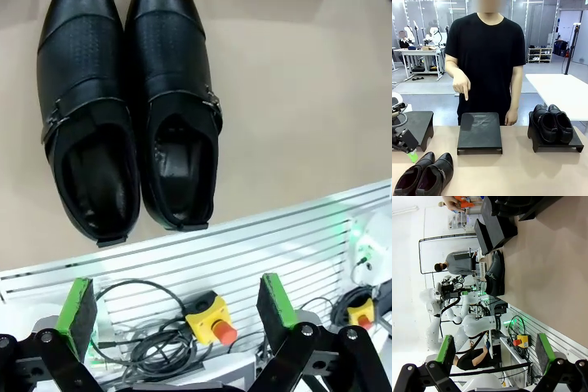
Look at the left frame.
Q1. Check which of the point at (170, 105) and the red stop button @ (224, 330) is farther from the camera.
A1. red stop button @ (224, 330)

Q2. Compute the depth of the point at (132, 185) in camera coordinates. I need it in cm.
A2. 23.7

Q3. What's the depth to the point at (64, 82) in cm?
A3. 21.3

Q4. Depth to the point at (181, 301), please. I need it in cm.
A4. 55.8

